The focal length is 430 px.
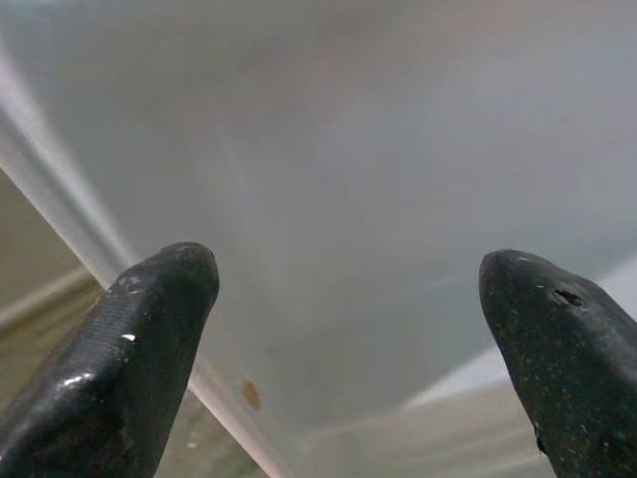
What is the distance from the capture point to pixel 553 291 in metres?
0.072

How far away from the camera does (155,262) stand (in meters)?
0.081

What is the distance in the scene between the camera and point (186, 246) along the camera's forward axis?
0.311ft

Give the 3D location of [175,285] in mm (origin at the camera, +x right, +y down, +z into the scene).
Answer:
(-26, 9, 77)

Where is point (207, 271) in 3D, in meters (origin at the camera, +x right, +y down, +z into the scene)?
(-0.025, 0.008, 0.094)

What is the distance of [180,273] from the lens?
80 millimetres

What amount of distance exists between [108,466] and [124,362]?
0.015 metres

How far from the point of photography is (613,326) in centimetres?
6.2

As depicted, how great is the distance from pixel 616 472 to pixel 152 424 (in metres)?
0.071

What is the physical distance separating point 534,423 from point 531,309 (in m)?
0.022

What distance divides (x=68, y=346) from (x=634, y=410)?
0.079m

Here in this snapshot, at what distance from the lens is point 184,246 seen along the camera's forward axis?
9.5 cm

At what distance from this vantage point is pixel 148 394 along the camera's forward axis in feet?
0.218

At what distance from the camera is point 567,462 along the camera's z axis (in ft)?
0.224

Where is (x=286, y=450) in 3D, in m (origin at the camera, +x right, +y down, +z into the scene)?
(-0.017, 0.110, 0.216)

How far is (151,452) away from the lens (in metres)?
0.070

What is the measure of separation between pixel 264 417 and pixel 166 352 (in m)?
0.147

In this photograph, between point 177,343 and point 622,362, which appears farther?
point 177,343

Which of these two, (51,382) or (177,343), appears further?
(177,343)

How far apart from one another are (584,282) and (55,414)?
0.275 ft
